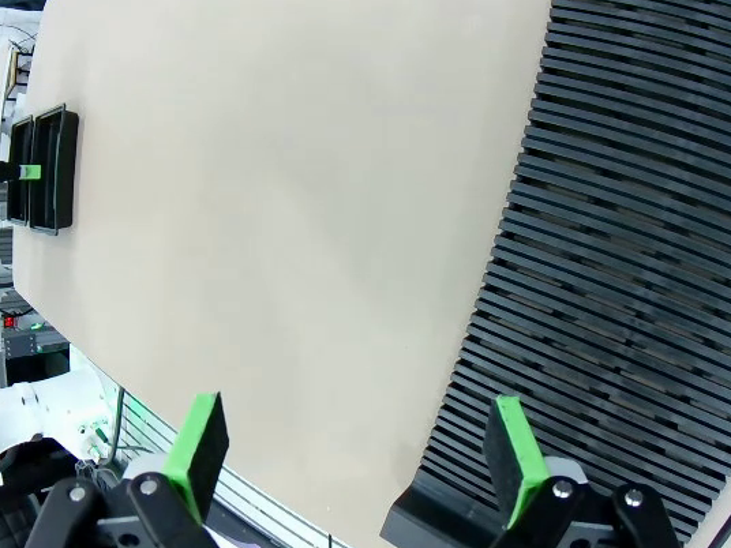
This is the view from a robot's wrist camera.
Prompt: Camera-to-long black ribbed rack near (649, 203) range? Report lengths in inches. No need to be exact. Number only.
Response: 9

Prompt: Camera-to-point at (135, 385) range? Report lengths in inches. No need to be exact. Number only.
Response: 21

Prompt: Camera-to-point at (678, 8) range? Report lengths in inches. No need to be exact. Number only.
Response: 8

Prompt: Camera-to-point at (392, 356) range? Report lengths in inches. No need to be exact. Number only.
Response: 13

Prompt: Camera-to-point at (502, 322) range? Report lengths in inches. No need to be exact. Number only.
Response: 10

Prompt: Camera-to-point at (418, 7) range? Report lengths in inches. No need to be exact. Number only.
Response: 12

Prompt: From where this photo was taken, how far away is the point at (532, 547)? Report lengths in inches. No need to be exact. Number only.
Response: 3

Prompt: How far does the camera sit from the point at (536, 400)? Report lengths in inches. No need to be exact. Number only.
Response: 10

